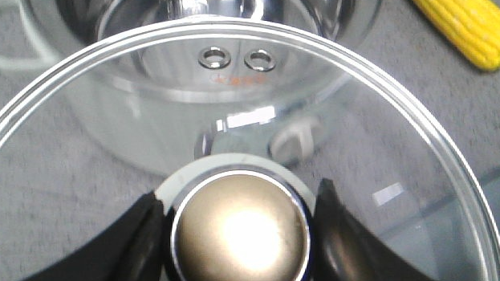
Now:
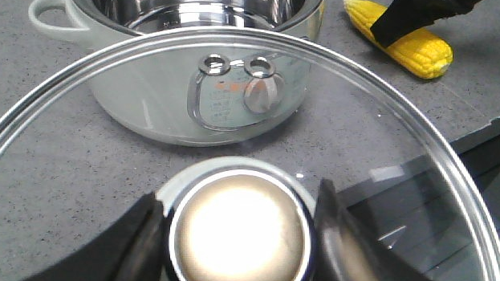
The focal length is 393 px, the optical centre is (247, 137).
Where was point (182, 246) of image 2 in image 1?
moved
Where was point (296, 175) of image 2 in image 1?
hidden
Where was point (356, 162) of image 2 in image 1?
[395, 193]
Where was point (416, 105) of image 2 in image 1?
[471, 108]
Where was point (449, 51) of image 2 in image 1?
out of view
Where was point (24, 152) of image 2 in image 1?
out of view
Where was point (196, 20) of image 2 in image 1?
out of view
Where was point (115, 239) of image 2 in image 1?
on the gripper
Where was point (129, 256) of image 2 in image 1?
on the gripper
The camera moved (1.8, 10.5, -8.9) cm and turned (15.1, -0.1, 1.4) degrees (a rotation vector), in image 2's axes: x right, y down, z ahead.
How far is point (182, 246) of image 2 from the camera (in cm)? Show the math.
Same point in image 1: it moved, so can't triangulate
Estimated depth ≈ 10.4 cm
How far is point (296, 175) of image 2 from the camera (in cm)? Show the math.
Same point in image 1: hidden, so can't triangulate
Estimated depth ≈ 38.6 cm
